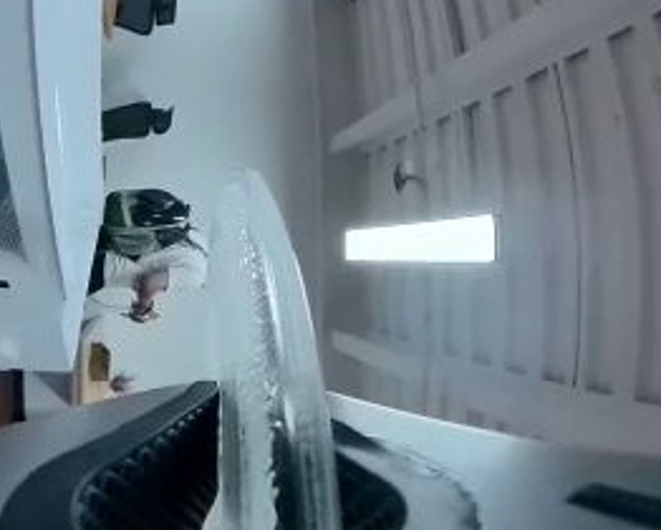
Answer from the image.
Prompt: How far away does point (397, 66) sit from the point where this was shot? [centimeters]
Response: The depth is 298.7 cm.

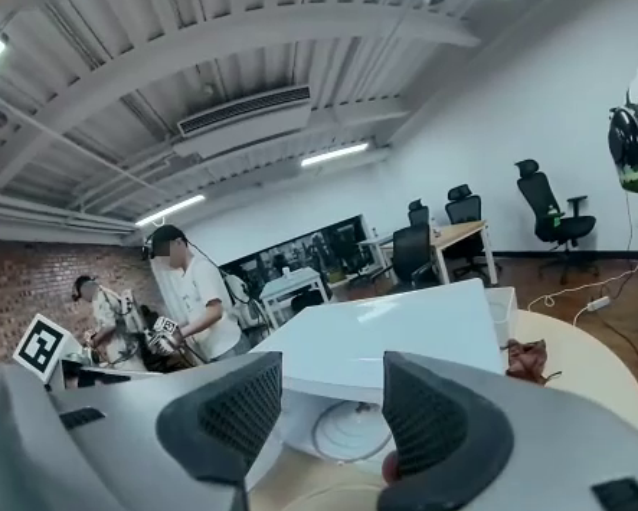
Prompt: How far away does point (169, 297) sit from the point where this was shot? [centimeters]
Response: The depth is 420.9 cm.

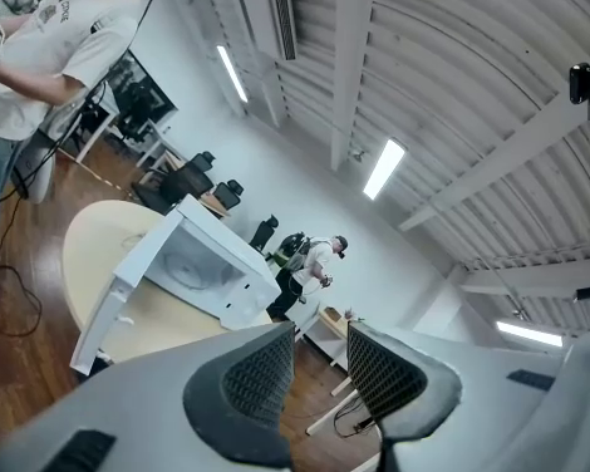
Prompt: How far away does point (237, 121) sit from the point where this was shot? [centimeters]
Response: The depth is 417.5 cm.

